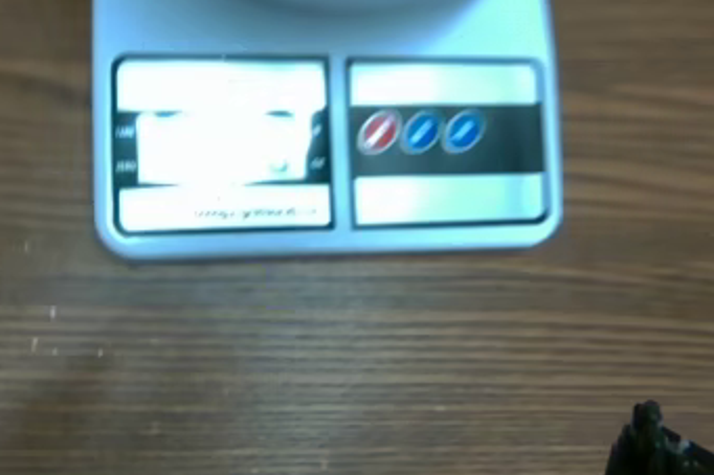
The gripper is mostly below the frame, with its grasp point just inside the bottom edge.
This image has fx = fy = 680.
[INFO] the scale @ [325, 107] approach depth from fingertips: 0.14 m
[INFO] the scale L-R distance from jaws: right: 0.01 m
